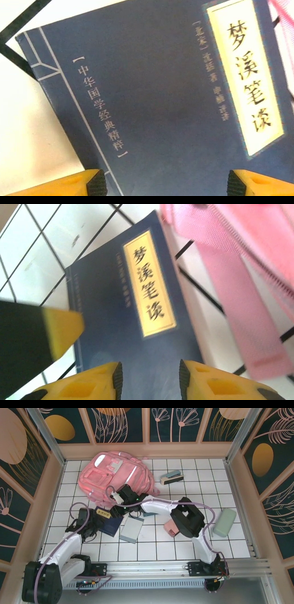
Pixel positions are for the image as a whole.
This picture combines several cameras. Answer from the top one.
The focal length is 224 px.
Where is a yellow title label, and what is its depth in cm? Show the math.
Position in the image: (248, 75)
Edge pixels: (228, 0), (266, 145)
Apparent size = √((266 − 228)² + (145 − 0)²) = 150 px
Actual size ≈ 9.2 cm
Distance from the camera = focal length × actual size / apparent size = 224 × 9.2 / 150 = 13.7 cm
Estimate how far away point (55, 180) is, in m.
0.078
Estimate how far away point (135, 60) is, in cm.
10.3
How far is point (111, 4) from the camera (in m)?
0.096
